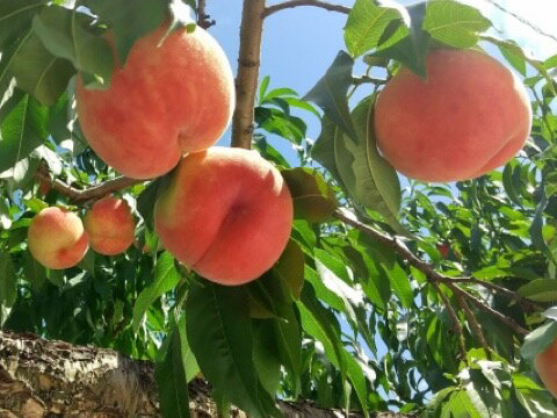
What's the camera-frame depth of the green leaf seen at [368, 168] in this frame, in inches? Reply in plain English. Approximately 23.9 inches.
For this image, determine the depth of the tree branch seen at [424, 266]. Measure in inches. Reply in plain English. 30.3 inches.
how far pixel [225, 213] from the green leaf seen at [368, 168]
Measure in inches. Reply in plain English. They're about 3.2 inches apart.
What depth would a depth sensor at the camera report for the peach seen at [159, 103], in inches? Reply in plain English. About 22.2 inches from the camera.
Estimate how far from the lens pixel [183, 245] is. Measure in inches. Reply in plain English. Around 24.3 inches.
